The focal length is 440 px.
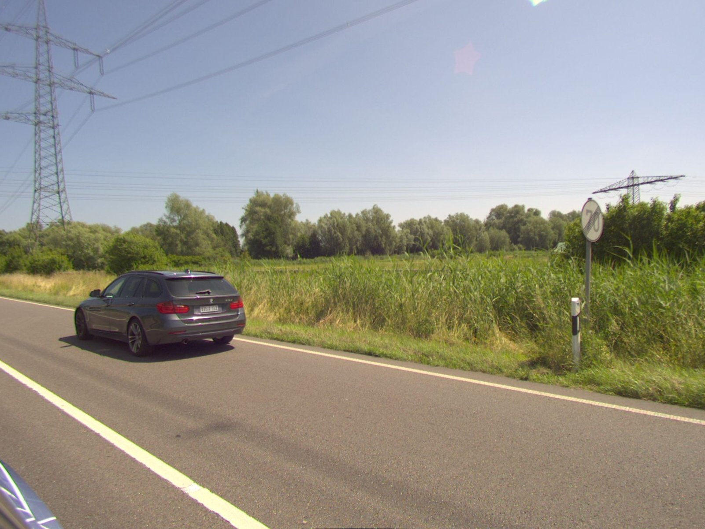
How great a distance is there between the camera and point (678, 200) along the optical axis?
1326cm

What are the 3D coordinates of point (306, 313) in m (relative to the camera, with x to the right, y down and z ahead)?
(-1.17, 1.21, 11.32)

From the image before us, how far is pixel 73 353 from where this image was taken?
7.95 meters

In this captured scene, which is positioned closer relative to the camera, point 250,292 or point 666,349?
point 250,292

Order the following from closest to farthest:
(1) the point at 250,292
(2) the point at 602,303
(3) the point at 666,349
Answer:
(1) the point at 250,292
(3) the point at 666,349
(2) the point at 602,303

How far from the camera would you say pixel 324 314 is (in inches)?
445

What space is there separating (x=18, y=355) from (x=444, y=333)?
7.76 metres

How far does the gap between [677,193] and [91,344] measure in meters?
16.2

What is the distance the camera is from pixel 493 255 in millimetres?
9970

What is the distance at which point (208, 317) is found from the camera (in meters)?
6.04

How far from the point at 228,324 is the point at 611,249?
41.7 feet

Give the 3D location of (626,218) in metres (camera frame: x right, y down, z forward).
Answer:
(8.57, -1.40, 13.61)

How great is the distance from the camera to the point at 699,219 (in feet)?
41.7

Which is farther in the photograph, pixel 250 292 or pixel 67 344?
pixel 67 344

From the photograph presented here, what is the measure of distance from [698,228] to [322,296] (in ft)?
36.0

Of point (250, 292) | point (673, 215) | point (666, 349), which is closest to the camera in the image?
point (250, 292)

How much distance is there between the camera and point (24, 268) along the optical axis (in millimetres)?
68208

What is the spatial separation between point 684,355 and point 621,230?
29.9 feet

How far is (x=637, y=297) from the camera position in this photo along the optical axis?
7.42 metres

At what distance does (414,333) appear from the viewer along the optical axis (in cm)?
946

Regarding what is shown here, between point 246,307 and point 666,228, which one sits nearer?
point 246,307

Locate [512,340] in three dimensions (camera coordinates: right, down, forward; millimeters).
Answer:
(3060, 1407, 8351)

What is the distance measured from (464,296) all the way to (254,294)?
5373 mm
